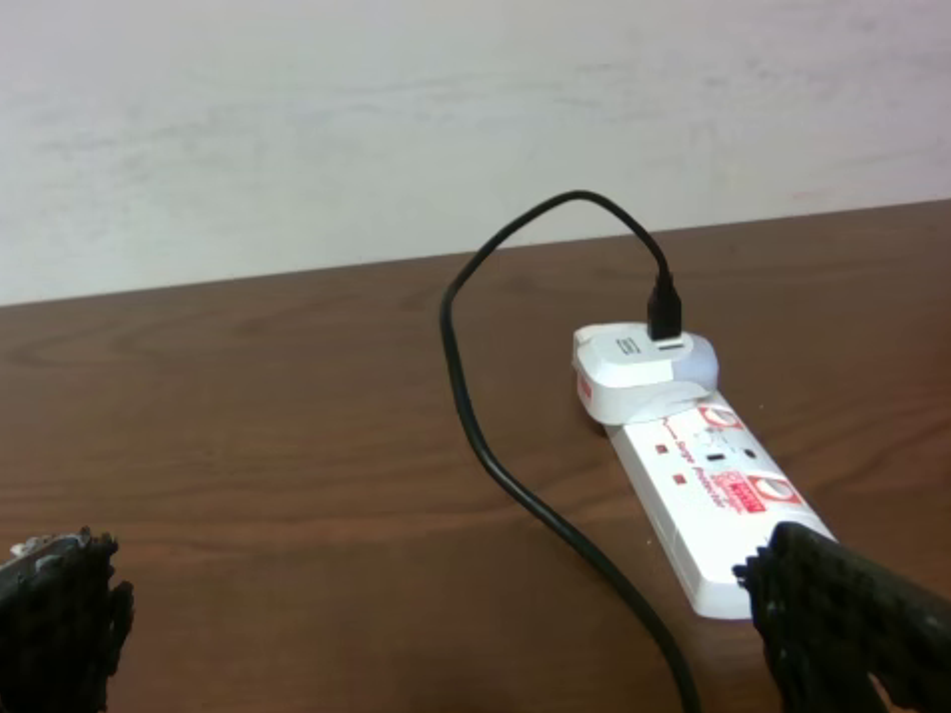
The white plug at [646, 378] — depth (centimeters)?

Depth: 34 centimeters.

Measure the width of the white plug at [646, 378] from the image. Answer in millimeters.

Just about 71 millimeters.

